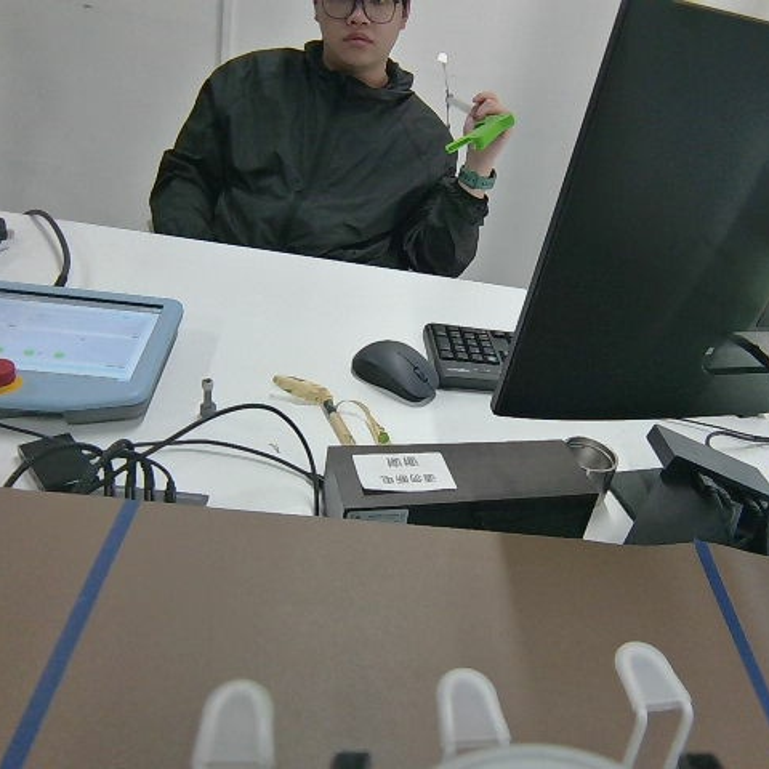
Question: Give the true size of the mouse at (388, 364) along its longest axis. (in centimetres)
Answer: around 10.1 cm

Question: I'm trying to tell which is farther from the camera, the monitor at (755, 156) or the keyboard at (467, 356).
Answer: the keyboard

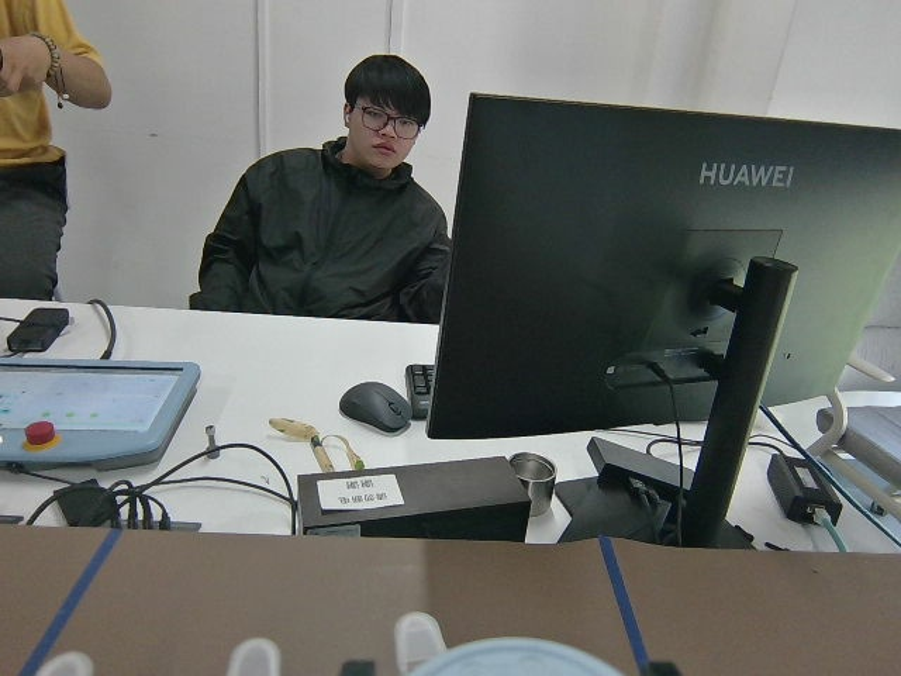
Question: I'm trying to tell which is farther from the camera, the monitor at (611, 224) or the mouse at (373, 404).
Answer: the mouse

